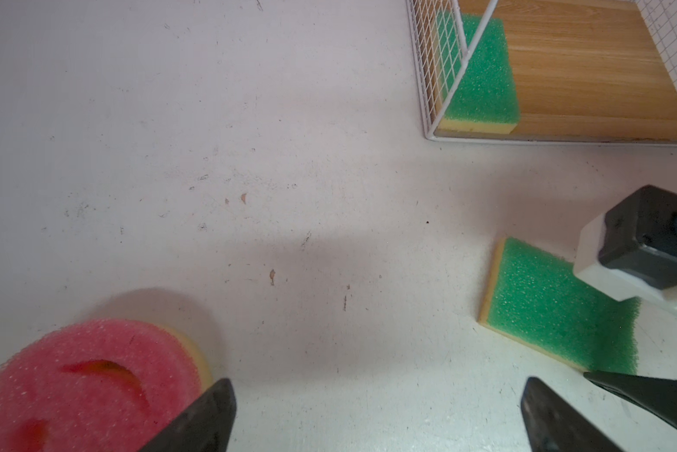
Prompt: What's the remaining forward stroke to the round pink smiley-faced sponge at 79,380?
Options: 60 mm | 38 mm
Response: 38 mm

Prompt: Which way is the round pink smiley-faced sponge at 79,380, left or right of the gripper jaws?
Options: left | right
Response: left

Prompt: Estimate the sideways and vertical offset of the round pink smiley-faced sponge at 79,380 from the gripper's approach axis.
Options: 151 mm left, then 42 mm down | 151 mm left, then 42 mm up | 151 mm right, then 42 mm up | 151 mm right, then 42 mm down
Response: 151 mm left, then 42 mm down

